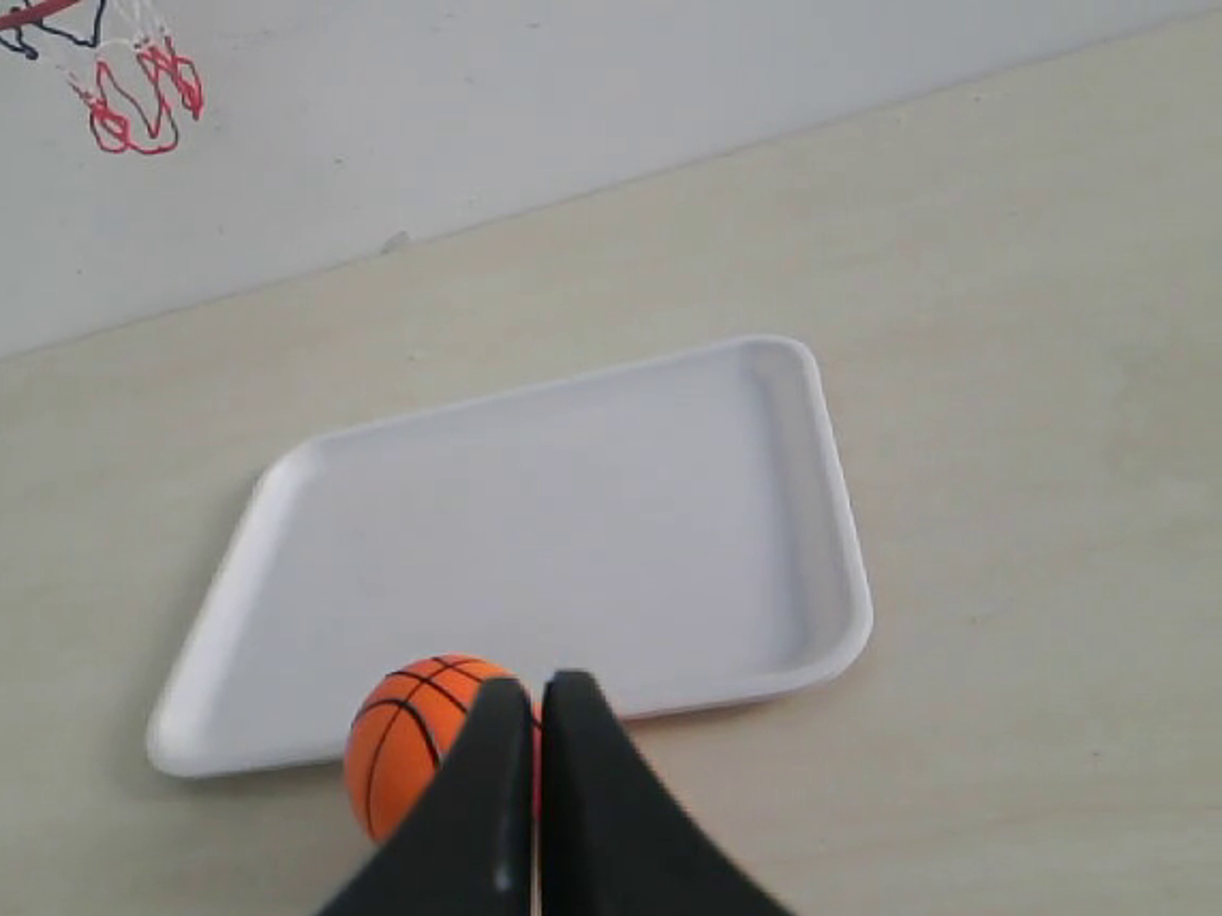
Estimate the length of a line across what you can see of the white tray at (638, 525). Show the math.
Actual span ≈ 26.5 cm
Edge pixels: (185, 649), (846, 496)
Span in pixels = √((846 - 185)² + (649 - 496)²) = 678 px
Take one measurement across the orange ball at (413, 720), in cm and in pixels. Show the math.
Actual span ≈ 5.0 cm
Edge pixels: (351, 803), (462, 656)
Span in pixels = √((462 - 351)² + (803 - 656)²) = 184 px
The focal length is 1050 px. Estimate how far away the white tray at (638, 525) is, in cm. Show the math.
Depth = focal length · actual span / span in pixels = 1050 · 26.5 / 678 = 41.0 cm
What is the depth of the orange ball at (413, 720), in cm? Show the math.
Depth = focal length · actual span / span in pixels = 1050 · 5.0 / 184 = 28.5 cm
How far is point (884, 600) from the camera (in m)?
0.342
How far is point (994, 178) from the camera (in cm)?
51.5
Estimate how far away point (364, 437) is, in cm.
51.5
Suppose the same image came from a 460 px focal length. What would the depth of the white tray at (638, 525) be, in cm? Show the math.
Depth = focal length · actual span / span in pixels = 460 · 26.5 / 678 = 18.0 cm
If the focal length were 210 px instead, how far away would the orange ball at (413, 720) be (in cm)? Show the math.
Depth = focal length · actual span / span in pixels = 210 · 5.0 / 184 = 5.7 cm
